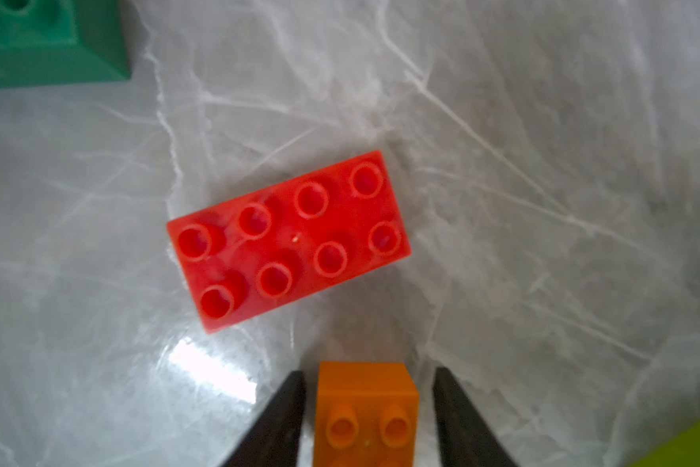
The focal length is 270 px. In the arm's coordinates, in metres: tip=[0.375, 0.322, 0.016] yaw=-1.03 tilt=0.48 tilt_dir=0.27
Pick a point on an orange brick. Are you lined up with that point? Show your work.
Orange brick: pixel (367, 417)
Going straight down, the gripper lands at: (364, 386)
Offset right in the picture ≈ -0.001 m
Offset up in the picture ≈ 0.000 m
Picture right, in the arm's axes = (cos(yaw), sin(yaw)) = (cos(-1.03), sin(-1.03)) = (0.515, -0.857)
Picture up, in the arm's axes = (-sin(yaw), cos(yaw)) = (0.857, 0.515)
Move = offset right * picture right + offset up * picture up = -0.001 * (0.515, -0.857) + 0.000 * (0.857, 0.515) = (-0.001, 0.001) m
New position = tip + move = (0.375, 0.322) + (-0.001, 0.001) = (0.374, 0.323) m
Distance to move = sqrt((-0.001)^2 + 0.001^2) = 0.001 m
Lined up (within 0.02 m)? 0.001 < 0.02, so yes
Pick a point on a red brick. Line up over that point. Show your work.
Red brick: pixel (288, 240)
Going straight down, the gripper lands at: (364, 386)
Offset right in the picture ≈ -0.024 m
Offset up in the picture ≈ 0.049 m
Picture right, in the arm's axes = (cos(yaw), sin(yaw)) = (cos(-1.03), sin(-1.03)) = (0.515, -0.857)
Picture up, in the arm's axes = (-sin(yaw), cos(yaw)) = (0.857, 0.515)
Move = offset right * picture right + offset up * picture up = -0.024 * (0.515, -0.857) + 0.049 * (0.857, 0.515) = (0.030, 0.046) m
New position = tip + move = (0.375, 0.322) + (0.030, 0.046) = (0.405, 0.368) m
Distance to move = sqrt(0.030^2 + 0.046^2) = 0.055 m
Lined up before the move (within 0.02 m)? 0.055 >= 0.02, so no
